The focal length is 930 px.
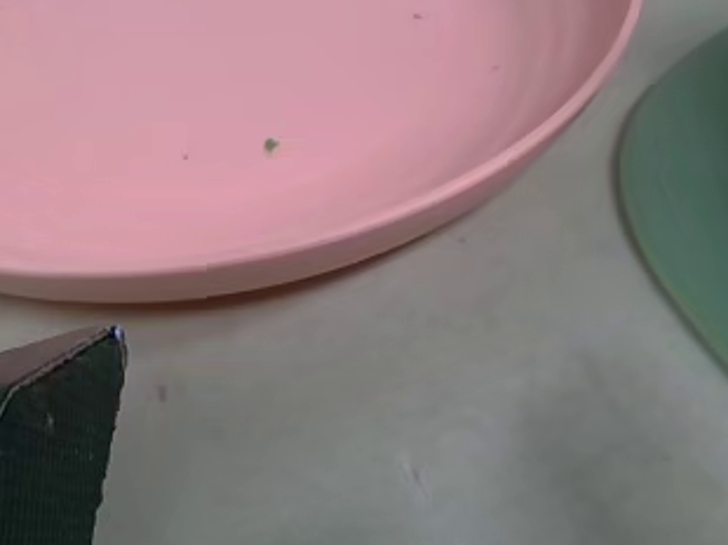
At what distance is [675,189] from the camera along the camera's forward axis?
0.590 ft

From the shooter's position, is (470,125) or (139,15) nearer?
(470,125)

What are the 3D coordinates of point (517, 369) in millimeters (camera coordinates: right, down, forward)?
(26, 16, 155)

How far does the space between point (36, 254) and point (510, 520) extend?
9.8 centimetres

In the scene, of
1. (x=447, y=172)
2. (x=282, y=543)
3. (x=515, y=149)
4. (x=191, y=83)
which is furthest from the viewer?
(x=191, y=83)

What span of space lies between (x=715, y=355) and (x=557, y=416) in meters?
0.029

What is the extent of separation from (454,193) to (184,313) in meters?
0.053

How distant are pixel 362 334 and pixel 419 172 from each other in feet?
0.130

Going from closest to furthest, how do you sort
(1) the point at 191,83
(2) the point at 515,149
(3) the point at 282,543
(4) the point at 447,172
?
(3) the point at 282,543 < (2) the point at 515,149 < (4) the point at 447,172 < (1) the point at 191,83

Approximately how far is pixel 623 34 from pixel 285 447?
3.90 inches

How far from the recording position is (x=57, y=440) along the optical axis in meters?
0.083

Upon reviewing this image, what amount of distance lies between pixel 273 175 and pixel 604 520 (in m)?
0.094

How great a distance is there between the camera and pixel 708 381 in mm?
151

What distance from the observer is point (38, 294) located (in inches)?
6.22

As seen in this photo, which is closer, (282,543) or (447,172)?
(282,543)

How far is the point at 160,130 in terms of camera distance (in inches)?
7.82

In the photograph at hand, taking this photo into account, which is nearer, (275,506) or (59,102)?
(275,506)

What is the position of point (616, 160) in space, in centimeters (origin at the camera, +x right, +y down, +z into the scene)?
(5.1, -2.3, 18.7)

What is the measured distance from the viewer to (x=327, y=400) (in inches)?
6.01

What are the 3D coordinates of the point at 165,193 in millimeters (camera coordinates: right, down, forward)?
(-40, -16, 185)

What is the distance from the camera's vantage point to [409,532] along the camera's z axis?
0.448ft

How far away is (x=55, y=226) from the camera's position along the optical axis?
17.8 cm

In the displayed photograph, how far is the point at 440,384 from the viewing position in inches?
6.06
